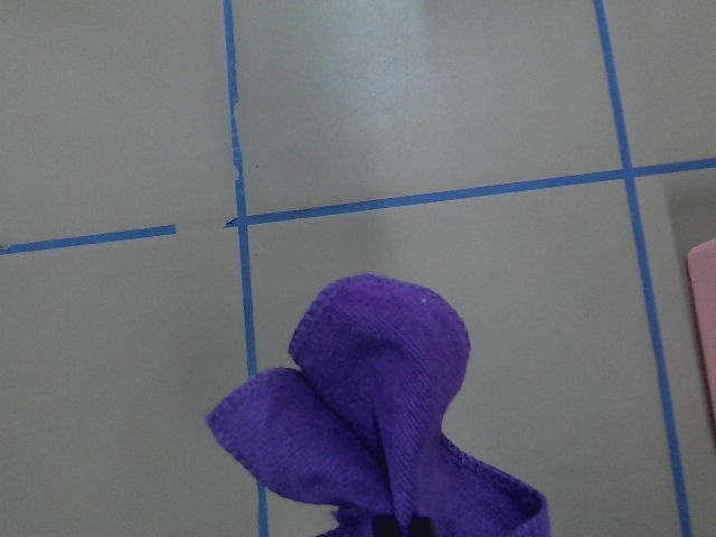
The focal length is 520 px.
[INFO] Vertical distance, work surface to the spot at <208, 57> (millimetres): 0
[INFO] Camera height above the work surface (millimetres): 528
